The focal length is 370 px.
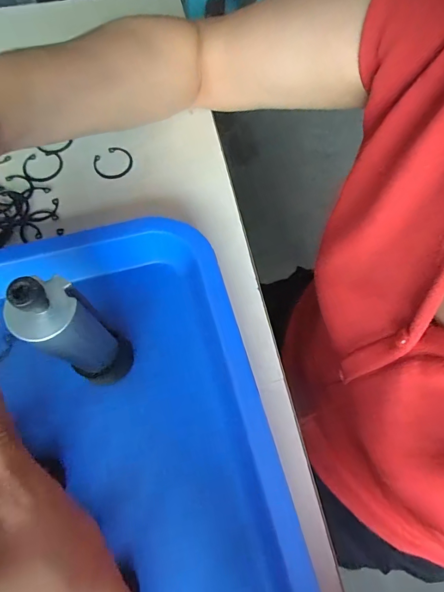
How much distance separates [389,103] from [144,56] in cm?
17.6

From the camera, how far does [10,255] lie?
0.264m

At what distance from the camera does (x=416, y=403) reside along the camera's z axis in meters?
0.203

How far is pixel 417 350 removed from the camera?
203 millimetres

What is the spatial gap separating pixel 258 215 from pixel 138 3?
65.3 cm

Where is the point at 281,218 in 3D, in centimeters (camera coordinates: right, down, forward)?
(17.0, -22.5, 105.5)

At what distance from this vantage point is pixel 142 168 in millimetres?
341

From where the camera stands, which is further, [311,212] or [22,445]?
[311,212]

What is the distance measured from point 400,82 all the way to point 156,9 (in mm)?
394

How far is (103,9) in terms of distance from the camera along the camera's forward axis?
426 millimetres

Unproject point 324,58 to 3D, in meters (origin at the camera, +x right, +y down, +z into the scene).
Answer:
(0.066, -0.154, 0.233)

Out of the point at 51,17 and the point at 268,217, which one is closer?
the point at 51,17

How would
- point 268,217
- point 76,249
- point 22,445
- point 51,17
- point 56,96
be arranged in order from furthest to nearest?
point 268,217, point 51,17, point 76,249, point 22,445, point 56,96

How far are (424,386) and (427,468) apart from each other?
0.041m

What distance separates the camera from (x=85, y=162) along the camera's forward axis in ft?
1.096

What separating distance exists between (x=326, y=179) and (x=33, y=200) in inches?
34.16

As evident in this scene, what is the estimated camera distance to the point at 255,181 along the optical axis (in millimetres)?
988

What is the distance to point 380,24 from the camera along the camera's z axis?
199 mm

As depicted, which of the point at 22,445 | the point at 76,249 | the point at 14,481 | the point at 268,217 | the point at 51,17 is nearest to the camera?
the point at 14,481

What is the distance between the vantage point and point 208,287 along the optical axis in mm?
299

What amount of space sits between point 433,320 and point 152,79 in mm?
249

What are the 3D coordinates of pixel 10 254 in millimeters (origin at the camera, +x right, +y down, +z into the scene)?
(-155, -31, 264)

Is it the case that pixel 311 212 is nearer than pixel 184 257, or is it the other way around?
pixel 184 257
